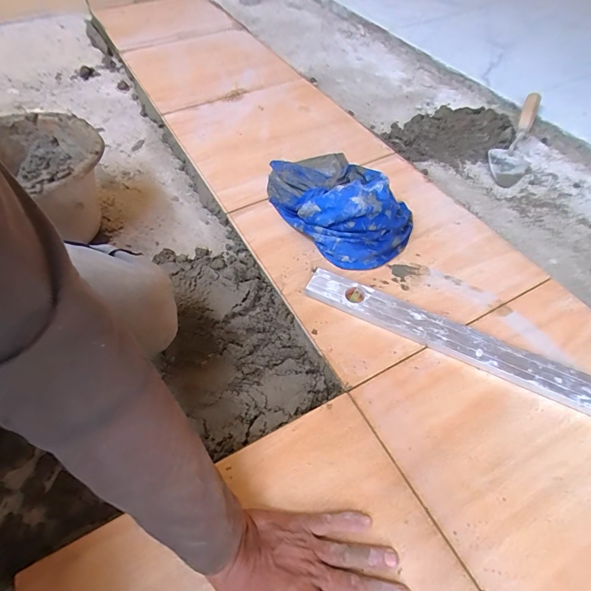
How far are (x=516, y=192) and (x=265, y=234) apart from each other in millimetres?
535

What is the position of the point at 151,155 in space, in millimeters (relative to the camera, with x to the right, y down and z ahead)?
(-335, -326, 885)

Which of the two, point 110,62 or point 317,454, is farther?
point 110,62

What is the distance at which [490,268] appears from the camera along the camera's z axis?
24.46 inches

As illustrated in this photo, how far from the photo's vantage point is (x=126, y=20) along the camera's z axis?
137.0 cm

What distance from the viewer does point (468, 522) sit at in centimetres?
40.9

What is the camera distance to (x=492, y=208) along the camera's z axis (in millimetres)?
765

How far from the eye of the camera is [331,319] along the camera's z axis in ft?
1.858

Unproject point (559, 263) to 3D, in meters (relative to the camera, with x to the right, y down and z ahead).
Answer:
(0.467, -0.056, 0.674)

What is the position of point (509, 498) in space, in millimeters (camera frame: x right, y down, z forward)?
(239, 226, 425)

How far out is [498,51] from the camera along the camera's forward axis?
1051 millimetres

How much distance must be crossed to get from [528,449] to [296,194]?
0.544 m

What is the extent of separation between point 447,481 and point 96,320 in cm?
40.5

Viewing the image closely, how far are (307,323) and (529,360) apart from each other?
300 mm

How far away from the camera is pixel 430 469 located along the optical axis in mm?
441

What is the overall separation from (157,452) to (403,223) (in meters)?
0.523

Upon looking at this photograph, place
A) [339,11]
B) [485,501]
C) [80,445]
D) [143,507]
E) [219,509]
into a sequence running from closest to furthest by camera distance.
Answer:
[80,445] < [143,507] < [219,509] < [485,501] < [339,11]

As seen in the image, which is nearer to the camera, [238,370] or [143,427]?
[143,427]

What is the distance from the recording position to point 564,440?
461 mm

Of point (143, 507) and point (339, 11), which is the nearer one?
point (143, 507)

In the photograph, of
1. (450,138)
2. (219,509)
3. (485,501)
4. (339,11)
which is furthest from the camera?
(339,11)

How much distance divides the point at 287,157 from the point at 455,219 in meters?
0.358

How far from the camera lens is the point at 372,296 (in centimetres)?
57.1
